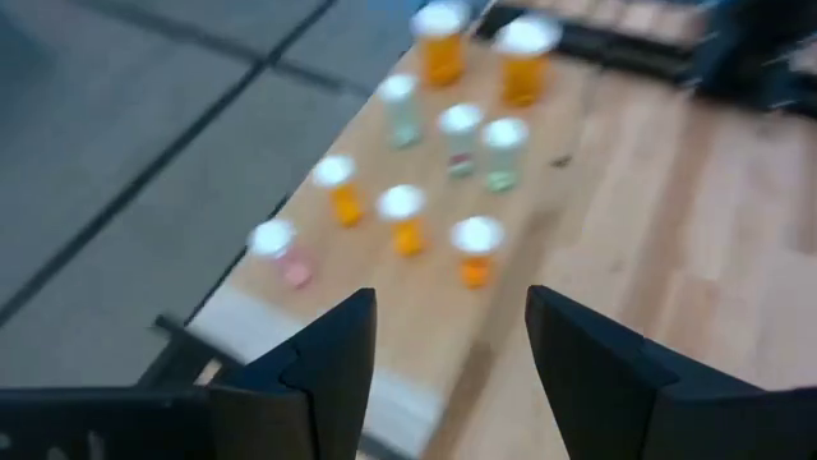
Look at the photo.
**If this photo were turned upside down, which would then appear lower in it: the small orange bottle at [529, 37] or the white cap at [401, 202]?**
The small orange bottle

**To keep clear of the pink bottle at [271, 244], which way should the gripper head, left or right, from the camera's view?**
Right

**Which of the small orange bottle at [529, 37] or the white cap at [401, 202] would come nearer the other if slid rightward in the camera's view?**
The white cap

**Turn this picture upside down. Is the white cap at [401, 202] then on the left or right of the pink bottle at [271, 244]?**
Left

